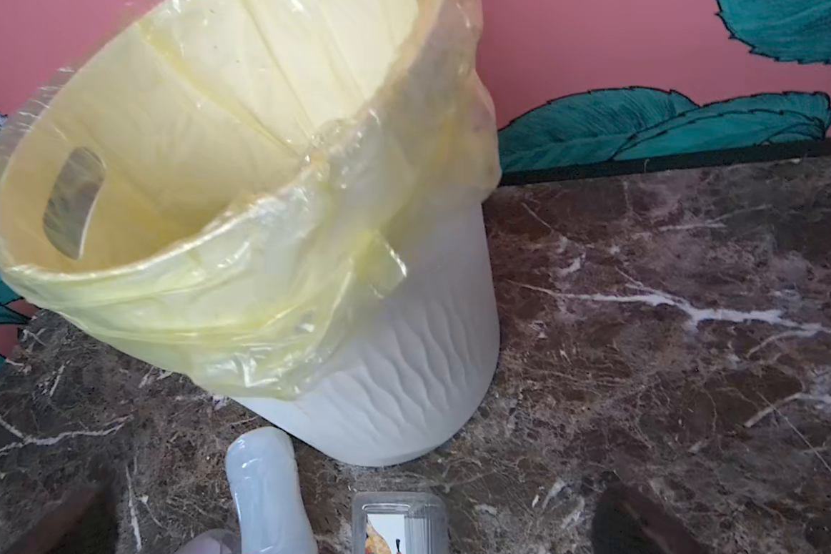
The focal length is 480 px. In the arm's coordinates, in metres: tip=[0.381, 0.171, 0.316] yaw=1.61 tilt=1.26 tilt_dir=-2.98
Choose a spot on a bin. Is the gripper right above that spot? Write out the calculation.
Bin: pixel (384, 373)
Where the gripper would land: below the image
Offset right in the image: about -0.037 m
Offset up in the image: about 0.111 m
Image right, in the arm's axes = (cos(yaw), sin(yaw)) = (cos(1.61), sin(1.61)) = (-0.039, 0.999)
Image up, in the arm's axes = (-sin(yaw), cos(yaw)) = (-0.999, -0.039)
Move = offset right * image right + offset up * image up = -0.037 * (-0.039, 0.999) + 0.111 * (-0.999, -0.039) = (-0.109, -0.041) m
New position = tip + move = (0.381, 0.171) + (-0.109, -0.041) = (0.272, 0.130) m
Distance to move = sqrt((-0.109)^2 + (-0.041)^2) = 0.116 m
Lined up (within 0.02 m)? 0.116 >= 0.02, so no
